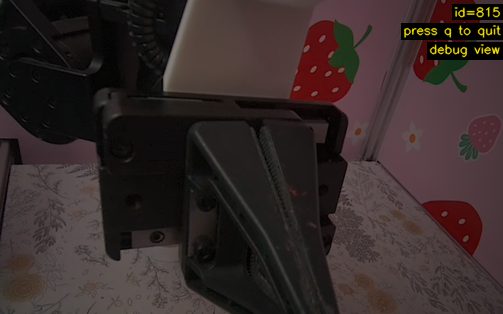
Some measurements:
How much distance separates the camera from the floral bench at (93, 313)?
0.450m
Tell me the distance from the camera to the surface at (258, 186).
0.124m
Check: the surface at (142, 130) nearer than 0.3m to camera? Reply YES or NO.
YES
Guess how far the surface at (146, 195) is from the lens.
0.153m
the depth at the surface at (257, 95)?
0.166m
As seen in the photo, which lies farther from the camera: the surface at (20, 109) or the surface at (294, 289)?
The surface at (20, 109)
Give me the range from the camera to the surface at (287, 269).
0.106m
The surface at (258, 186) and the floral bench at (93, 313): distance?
0.405m
